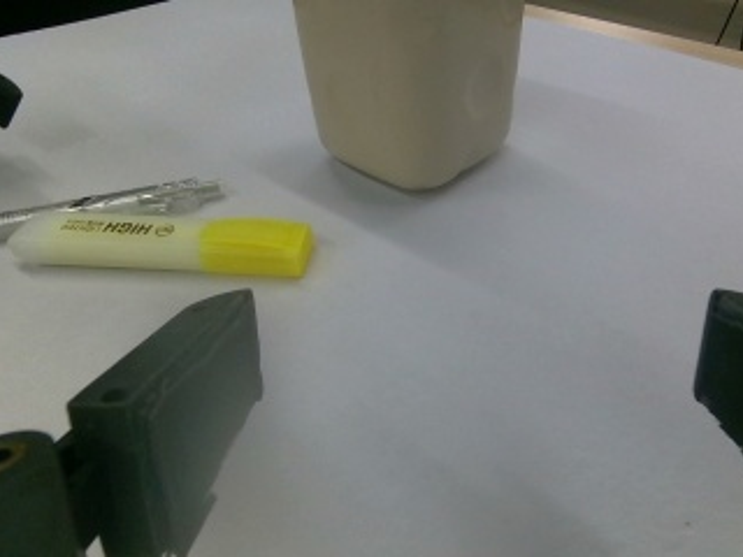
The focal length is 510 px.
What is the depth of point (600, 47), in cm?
37.2
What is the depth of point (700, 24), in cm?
126.3
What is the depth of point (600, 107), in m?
0.302
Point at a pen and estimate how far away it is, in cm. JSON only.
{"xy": [170, 198], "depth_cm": 24.1}
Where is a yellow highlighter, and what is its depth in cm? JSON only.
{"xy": [231, 247], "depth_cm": 19.4}
